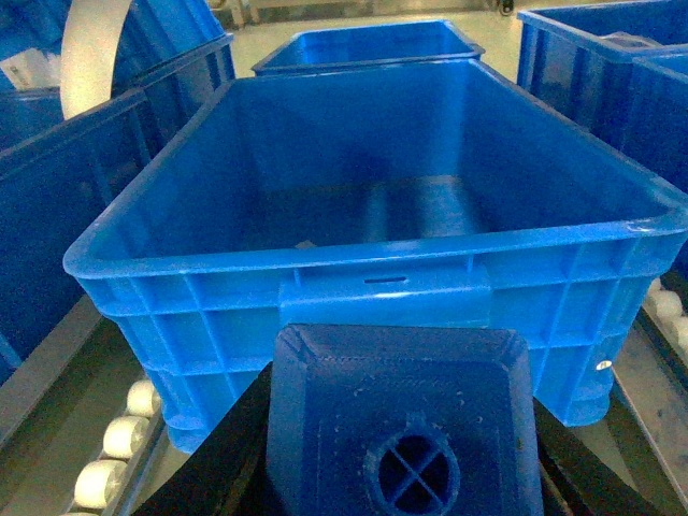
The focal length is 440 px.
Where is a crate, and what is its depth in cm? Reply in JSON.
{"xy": [395, 43], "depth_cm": 91.8}
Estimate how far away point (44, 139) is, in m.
0.397
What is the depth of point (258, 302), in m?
0.214
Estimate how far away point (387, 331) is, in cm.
7.3
